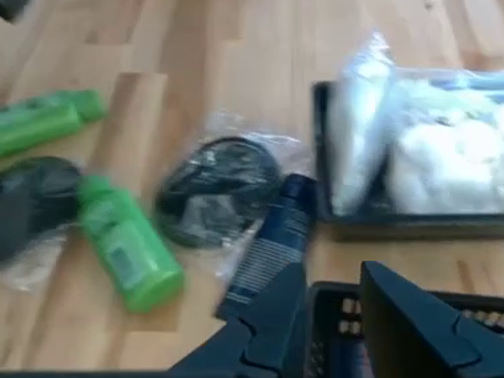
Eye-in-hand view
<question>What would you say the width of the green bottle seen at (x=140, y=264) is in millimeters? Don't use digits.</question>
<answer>thirty-five millimetres</answer>
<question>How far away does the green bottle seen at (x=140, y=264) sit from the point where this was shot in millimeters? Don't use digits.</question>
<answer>two hundred fifty-six millimetres</answer>
